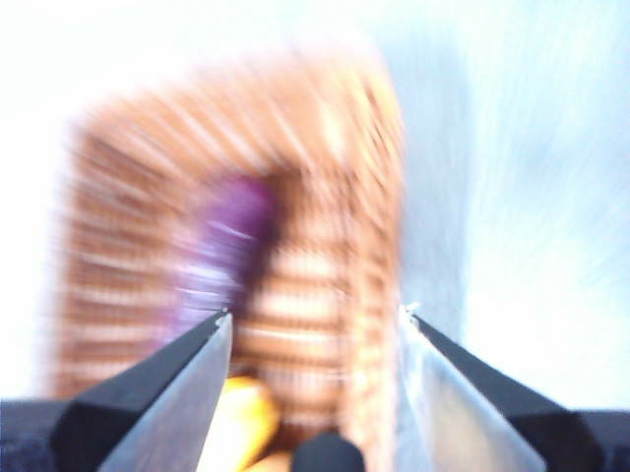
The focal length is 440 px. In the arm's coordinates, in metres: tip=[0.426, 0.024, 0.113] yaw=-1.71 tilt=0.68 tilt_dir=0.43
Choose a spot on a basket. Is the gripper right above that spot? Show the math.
Basket: at (309, 123)
Where the gripper would land: (384, 320)
Error right in the image ≈ -0.035 m
Error up in the image ≈ 0.096 m
Image right, in the arm's axes = (cos(yaw), sin(yaw)) = (cos(-1.71), sin(-1.71)) = (-0.139, -0.990)
Image up, in the arm's axes = (-sin(yaw), cos(yaw)) = (0.990, -0.139)
Move = error right × image right + error up × image up = -0.035 × (-0.139, -0.990) + 0.096 × (0.990, -0.139) = (0.100, 0.021) m
Goal = tip + move = (0.426, 0.024) + (0.100, 0.021) = (0.526, 0.045) m
Length of the move = √(0.100² + 0.021²) = 0.102 m
Lined up (within 0.02 m)? 0.102 ≥ 0.02, so no
